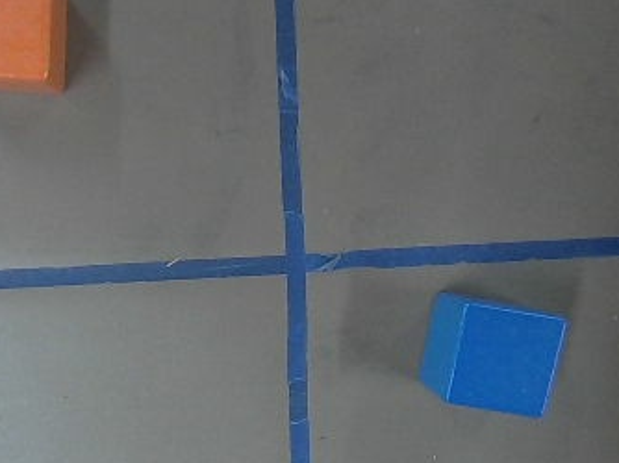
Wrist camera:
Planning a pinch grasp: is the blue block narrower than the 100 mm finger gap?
yes
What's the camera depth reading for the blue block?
398 mm
